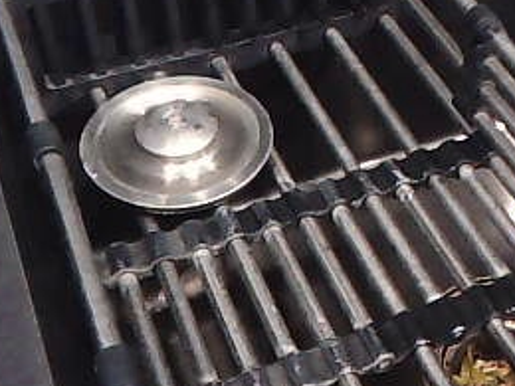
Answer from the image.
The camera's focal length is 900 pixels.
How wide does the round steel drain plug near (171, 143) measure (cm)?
Close to 8.6 cm.
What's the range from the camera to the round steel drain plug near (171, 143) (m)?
0.399 m, roughly.
